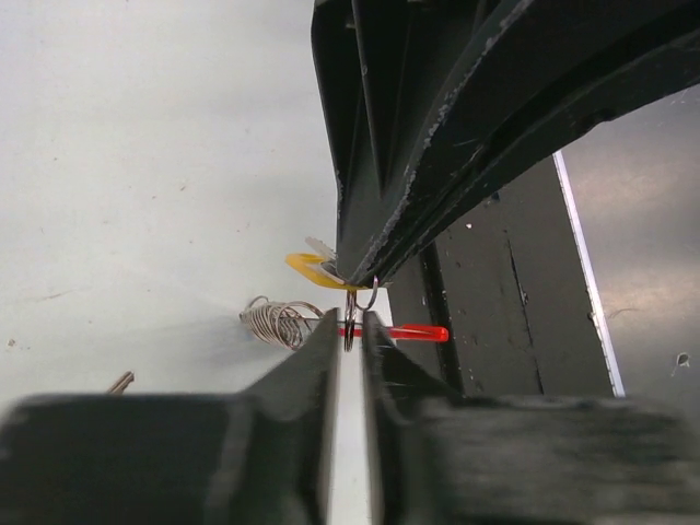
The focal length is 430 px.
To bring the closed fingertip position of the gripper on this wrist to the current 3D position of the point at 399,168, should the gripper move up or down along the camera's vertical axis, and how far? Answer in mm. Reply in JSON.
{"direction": "up", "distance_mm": 40}

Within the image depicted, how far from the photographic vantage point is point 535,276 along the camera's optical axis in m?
0.332

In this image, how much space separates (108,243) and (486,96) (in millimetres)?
290

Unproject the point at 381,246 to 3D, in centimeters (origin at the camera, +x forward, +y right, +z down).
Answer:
(11.3, 0.7, -0.5)

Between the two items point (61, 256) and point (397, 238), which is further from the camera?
point (61, 256)

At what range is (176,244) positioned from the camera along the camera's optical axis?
297 millimetres

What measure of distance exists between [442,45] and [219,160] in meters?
0.265

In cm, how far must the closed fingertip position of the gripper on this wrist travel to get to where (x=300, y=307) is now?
15.5

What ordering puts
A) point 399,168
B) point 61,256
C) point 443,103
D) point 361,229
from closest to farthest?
point 443,103
point 399,168
point 361,229
point 61,256

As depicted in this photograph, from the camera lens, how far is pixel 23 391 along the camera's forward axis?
0.265m

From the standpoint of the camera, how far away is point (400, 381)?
0.085 m

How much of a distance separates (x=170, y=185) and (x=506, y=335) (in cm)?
27.0

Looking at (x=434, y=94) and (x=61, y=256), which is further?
(x=61, y=256)

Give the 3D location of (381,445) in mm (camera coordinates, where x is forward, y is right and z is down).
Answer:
(49, 3, 21)

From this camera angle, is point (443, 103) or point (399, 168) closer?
point (443, 103)

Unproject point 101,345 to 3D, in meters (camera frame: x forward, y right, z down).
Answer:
(0.277, -0.165, 0.052)

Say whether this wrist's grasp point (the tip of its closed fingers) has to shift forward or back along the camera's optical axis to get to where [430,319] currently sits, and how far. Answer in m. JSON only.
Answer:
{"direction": "forward", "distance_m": 0.168}

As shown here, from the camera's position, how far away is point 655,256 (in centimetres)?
35.5

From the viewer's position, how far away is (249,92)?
1.079 feet

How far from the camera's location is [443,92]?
75mm

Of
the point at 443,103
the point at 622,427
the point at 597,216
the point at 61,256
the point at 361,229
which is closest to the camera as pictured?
the point at 622,427

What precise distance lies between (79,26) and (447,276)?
33.5 cm

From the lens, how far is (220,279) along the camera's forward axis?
297 mm

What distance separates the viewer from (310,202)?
31.9 cm

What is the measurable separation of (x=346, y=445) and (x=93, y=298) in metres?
0.234

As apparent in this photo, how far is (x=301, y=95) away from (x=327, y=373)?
29.4 cm

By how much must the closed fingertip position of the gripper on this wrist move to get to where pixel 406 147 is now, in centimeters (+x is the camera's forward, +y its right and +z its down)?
(-5.6, 1.3, -4.4)
